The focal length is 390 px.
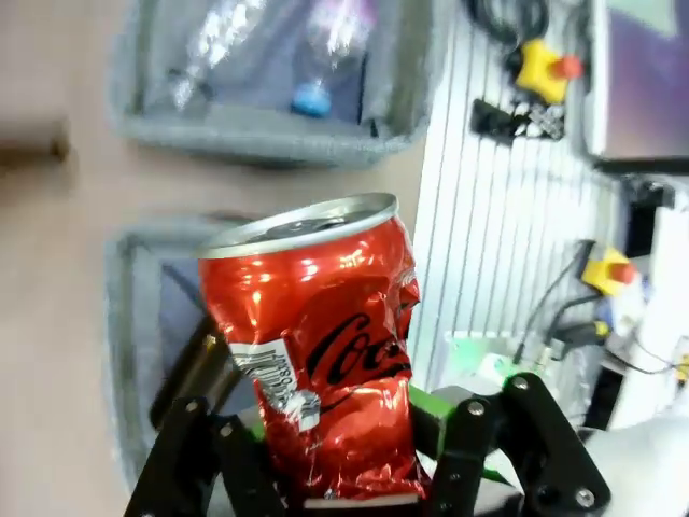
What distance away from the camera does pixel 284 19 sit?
0.30 metres

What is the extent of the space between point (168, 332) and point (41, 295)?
135 millimetres

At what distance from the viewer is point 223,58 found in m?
0.30

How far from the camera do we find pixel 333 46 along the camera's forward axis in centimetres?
30.2

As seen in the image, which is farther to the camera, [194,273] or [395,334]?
[194,273]

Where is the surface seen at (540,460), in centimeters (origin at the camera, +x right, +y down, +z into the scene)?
(5.4, 5.3, 8.8)

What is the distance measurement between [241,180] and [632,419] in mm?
832

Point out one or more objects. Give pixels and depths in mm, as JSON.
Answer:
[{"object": "red can", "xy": [318, 345], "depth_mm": 104}]

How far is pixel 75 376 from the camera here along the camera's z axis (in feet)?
1.01

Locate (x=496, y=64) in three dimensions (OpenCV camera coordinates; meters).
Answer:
(0.242, -0.319, 0.531)

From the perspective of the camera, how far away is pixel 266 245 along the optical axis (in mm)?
98

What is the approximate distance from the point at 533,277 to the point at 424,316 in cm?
21.2

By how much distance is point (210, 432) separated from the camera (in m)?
0.11

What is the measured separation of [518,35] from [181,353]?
64.7cm

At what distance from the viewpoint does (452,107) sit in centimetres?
52.3

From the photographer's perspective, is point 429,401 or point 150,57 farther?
point 150,57

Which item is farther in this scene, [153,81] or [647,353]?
[647,353]

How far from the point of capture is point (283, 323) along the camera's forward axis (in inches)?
3.95
